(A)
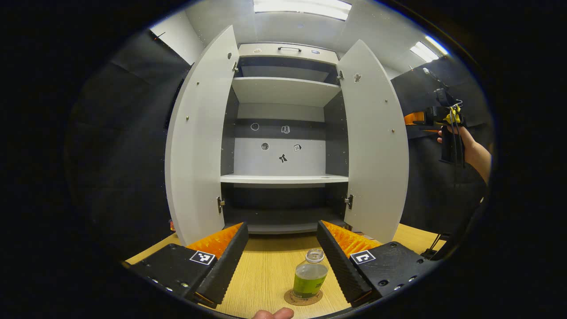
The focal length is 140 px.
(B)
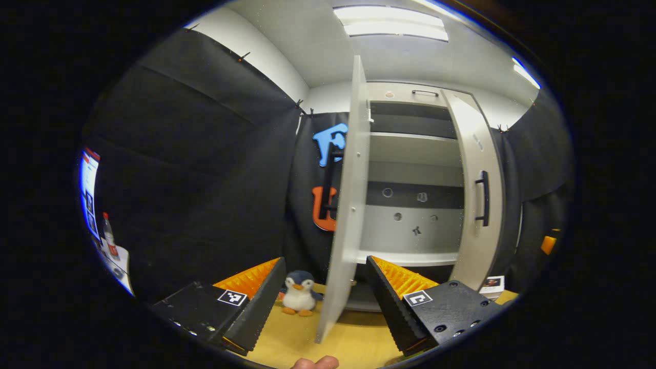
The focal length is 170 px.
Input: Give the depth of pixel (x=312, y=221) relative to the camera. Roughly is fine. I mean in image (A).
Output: ~50 centimeters
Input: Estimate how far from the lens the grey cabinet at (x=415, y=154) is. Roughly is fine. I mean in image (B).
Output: ~58 centimeters
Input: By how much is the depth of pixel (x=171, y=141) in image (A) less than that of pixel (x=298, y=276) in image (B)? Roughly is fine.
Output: 32 centimeters
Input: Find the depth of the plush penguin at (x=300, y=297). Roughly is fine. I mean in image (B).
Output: ~47 centimeters
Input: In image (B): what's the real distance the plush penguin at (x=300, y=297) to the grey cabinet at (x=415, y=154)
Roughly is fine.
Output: ~77 centimeters
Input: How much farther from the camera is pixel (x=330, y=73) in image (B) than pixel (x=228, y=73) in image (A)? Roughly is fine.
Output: 115 centimeters
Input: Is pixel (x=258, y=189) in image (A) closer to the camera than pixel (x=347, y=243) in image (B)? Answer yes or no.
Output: no
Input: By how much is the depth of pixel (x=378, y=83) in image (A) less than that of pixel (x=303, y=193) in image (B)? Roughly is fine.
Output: 74 centimeters
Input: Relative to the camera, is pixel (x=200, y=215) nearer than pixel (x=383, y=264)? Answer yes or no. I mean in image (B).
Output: no
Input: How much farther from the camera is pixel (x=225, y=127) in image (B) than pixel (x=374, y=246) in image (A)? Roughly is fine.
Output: 51 centimeters
